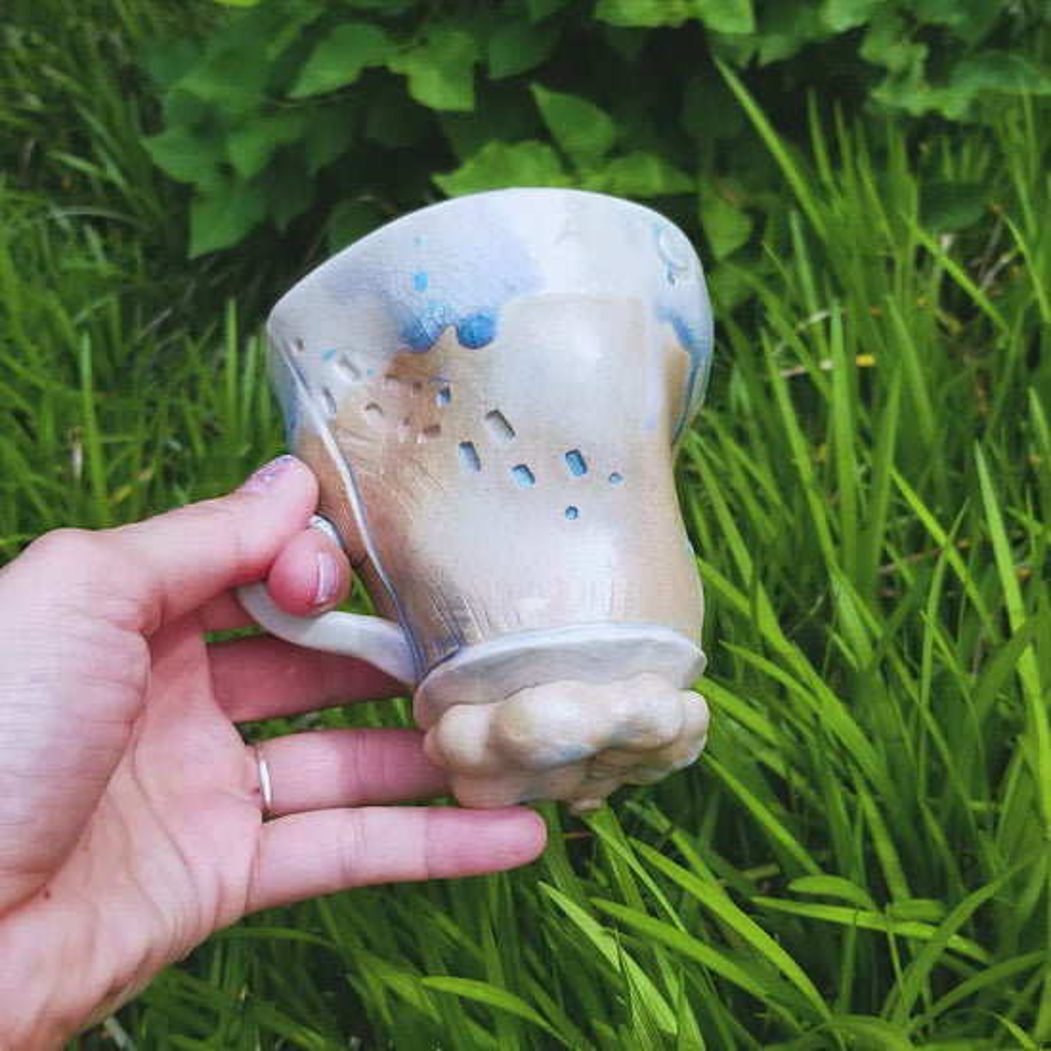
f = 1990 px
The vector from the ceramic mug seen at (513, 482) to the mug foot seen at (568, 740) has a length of 5.2 cm.
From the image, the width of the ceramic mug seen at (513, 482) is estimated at 8.8 cm.
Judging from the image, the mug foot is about 5.2 cm long.
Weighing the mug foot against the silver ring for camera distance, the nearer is the mug foot.
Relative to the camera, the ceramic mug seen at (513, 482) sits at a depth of 38.4 cm.
